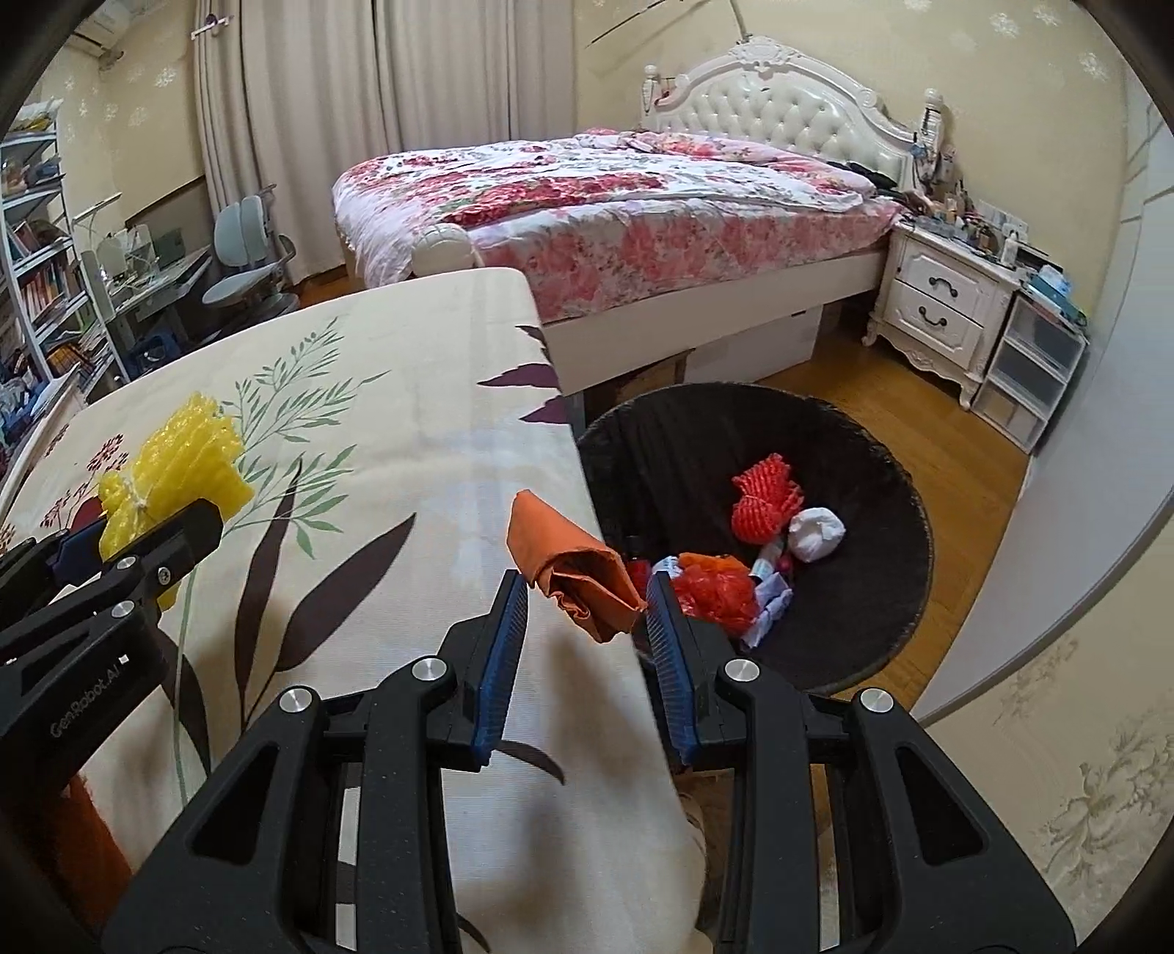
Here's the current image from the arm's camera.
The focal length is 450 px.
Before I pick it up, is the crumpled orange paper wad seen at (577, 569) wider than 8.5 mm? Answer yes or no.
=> Yes.
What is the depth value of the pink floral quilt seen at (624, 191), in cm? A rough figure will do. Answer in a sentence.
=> From where the picture was taken, the pink floral quilt seen at (624, 191) is about 76 cm away.
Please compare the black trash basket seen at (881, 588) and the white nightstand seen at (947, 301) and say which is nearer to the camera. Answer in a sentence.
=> Between the black trash basket seen at (881, 588) and the white nightstand seen at (947, 301), the one that comes first in depth is the black trash basket.
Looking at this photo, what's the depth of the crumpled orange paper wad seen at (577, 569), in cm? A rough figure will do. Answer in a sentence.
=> The camera is separated from the crumpled orange paper wad seen at (577, 569) by 11 cm.
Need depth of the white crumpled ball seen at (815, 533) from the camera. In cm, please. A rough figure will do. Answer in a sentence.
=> From the viewpoint of this photo, the white crumpled ball seen at (815, 533) is 35 cm away.
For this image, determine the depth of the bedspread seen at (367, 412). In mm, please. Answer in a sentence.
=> Along the camera's viewing axis, the bedspread seen at (367, 412) is 250 mm out.
